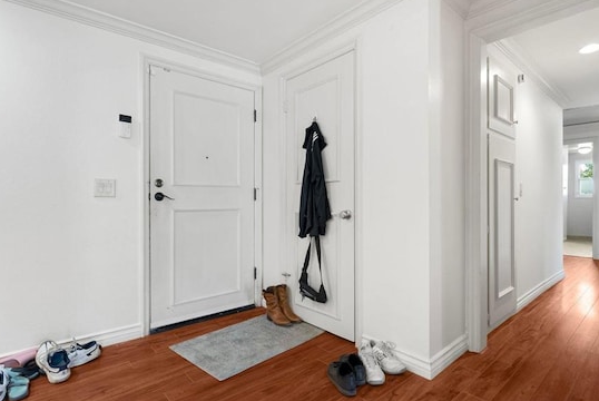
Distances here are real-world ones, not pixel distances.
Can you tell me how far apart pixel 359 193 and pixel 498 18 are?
1.38 meters

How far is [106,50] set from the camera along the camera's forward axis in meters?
2.36

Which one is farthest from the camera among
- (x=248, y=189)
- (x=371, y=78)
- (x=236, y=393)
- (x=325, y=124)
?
(x=248, y=189)

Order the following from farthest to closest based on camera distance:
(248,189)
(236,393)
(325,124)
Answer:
(248,189), (325,124), (236,393)

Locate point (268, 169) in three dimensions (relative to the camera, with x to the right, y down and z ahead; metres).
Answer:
(-0.28, -0.29, 3.11)

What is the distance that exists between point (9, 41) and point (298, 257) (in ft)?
7.82

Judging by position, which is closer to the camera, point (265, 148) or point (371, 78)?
point (371, 78)

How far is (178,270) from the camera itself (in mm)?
2694

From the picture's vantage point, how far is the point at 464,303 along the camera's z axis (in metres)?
2.17

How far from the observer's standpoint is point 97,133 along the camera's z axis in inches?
91.1

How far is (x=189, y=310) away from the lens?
276cm

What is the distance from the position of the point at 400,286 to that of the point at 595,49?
9.08 ft

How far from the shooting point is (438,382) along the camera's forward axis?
181 centimetres

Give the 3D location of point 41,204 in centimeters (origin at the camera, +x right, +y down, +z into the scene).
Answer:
(-161, 2, 212)

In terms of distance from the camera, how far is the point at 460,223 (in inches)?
83.6

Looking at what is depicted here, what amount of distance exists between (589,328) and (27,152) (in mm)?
4162

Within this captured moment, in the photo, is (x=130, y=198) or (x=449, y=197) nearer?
(x=449, y=197)

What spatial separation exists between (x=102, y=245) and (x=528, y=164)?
3725 mm

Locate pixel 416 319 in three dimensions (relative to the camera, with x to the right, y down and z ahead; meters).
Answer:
(0.68, 0.69, 1.91)

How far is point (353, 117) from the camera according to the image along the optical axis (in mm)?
2303

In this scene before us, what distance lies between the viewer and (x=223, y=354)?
2.19 meters

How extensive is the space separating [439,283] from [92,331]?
2281mm
